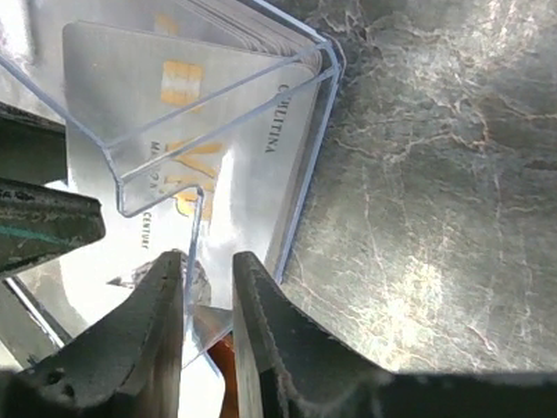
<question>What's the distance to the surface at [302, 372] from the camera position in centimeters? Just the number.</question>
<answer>7.7</answer>
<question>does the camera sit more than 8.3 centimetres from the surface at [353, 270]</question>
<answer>yes</answer>
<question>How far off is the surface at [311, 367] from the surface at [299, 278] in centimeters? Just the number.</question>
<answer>10.3</answer>
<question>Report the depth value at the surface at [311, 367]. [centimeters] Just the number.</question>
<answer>7.9</answer>
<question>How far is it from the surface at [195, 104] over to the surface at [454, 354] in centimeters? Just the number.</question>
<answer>8.8</answer>
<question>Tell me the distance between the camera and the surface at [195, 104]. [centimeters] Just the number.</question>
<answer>13.4</answer>
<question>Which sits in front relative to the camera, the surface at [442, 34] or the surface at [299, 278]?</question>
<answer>surface at [442, 34]</answer>
